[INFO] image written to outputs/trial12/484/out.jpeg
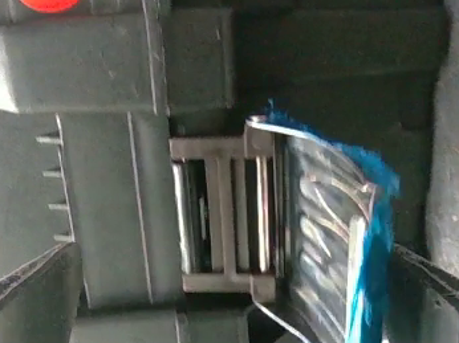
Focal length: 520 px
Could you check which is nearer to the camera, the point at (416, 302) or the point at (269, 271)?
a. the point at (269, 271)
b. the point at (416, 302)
b. the point at (416, 302)
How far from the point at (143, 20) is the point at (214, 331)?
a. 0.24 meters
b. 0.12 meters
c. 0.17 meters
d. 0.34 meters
b. 0.12 meters
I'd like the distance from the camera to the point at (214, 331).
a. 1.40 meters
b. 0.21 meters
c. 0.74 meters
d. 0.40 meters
b. 0.21 meters
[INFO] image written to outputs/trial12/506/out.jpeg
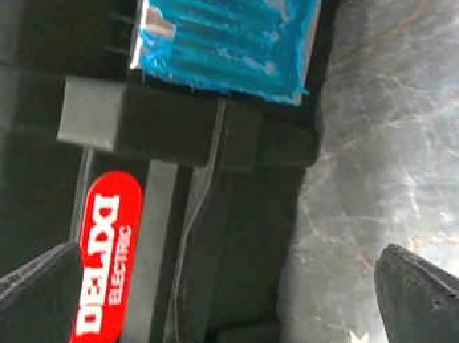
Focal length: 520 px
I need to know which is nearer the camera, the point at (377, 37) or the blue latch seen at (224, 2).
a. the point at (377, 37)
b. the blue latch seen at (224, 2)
b. the blue latch seen at (224, 2)
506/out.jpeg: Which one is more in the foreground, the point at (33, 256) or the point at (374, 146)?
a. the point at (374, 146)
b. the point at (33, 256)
b. the point at (33, 256)
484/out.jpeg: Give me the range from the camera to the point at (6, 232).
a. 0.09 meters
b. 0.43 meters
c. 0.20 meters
c. 0.20 meters
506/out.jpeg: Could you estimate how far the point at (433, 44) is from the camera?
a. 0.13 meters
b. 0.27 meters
b. 0.27 meters
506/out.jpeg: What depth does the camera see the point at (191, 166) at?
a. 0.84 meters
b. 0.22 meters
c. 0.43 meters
b. 0.22 meters
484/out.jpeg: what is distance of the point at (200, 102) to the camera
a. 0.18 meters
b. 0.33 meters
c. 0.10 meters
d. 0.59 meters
a. 0.18 meters
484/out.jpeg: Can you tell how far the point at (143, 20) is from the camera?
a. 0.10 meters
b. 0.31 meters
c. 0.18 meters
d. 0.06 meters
c. 0.18 meters
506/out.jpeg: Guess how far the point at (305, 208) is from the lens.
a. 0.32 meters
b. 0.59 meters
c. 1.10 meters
a. 0.32 meters
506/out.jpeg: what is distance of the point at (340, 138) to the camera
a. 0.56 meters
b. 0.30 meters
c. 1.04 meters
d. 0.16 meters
b. 0.30 meters
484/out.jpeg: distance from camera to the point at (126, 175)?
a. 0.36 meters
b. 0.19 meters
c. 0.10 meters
b. 0.19 meters
